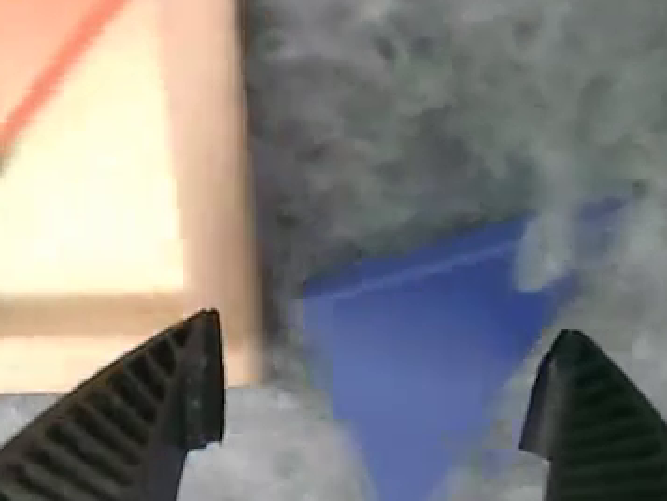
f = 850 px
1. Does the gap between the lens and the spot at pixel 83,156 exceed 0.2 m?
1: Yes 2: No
2
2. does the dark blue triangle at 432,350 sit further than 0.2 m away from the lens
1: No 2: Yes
1
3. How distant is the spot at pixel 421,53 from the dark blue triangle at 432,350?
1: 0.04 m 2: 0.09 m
1
